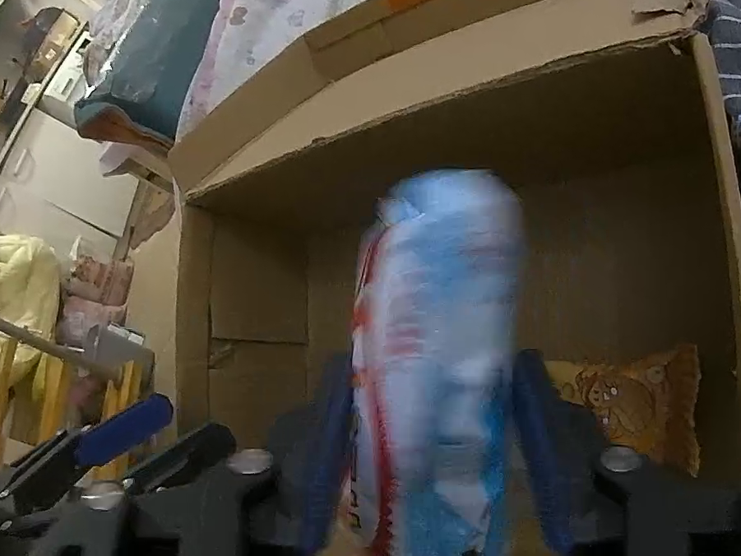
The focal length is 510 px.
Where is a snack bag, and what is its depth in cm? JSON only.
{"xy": [440, 259], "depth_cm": 9.9}
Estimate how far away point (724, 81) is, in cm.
19.6
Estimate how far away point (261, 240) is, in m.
0.323
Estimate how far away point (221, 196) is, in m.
0.272
